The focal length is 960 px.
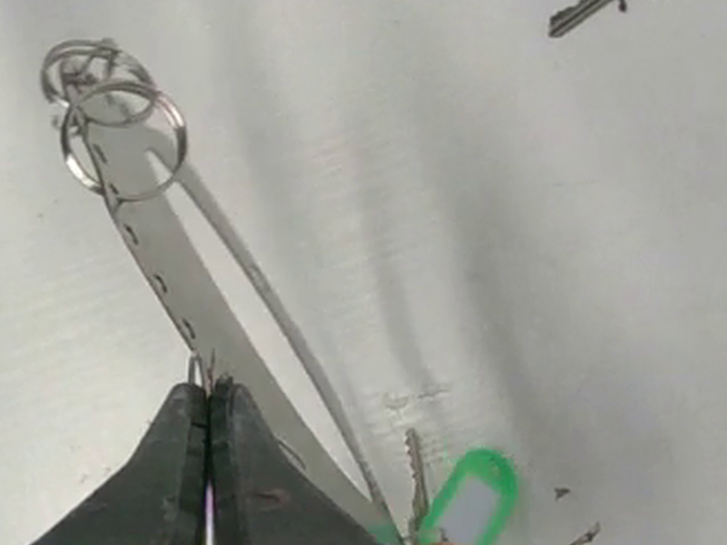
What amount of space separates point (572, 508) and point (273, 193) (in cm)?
15.2

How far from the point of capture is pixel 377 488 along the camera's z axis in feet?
1.079

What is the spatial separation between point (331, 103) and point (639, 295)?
0.426ft

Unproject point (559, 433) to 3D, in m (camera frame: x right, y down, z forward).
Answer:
(0.063, 0.053, 0.328)

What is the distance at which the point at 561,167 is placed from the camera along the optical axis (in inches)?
13.79

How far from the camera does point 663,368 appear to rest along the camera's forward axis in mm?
329

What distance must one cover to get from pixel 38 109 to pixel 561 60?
0.673ft

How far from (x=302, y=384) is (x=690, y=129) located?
15.9 cm

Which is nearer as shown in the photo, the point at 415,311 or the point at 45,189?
the point at 415,311

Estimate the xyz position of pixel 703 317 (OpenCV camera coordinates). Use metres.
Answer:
(0.109, 0.015, 0.332)

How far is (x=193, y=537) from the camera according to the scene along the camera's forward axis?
0.088 meters

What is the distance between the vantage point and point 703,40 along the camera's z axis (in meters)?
0.355

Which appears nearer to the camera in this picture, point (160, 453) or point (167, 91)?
point (160, 453)

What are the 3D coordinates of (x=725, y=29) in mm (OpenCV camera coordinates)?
(123, -84, 355)

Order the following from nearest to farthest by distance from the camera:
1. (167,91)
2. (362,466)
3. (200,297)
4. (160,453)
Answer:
(160,453), (362,466), (200,297), (167,91)

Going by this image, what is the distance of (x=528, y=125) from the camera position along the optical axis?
356mm

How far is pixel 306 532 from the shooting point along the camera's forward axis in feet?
0.288

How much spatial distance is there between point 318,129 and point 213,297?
0.246 ft

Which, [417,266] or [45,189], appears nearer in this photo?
[417,266]

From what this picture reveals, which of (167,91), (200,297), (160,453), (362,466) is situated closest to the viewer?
(160,453)

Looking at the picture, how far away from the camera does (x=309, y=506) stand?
95 millimetres

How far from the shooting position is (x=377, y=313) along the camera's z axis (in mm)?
346

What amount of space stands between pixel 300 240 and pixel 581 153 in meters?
0.103
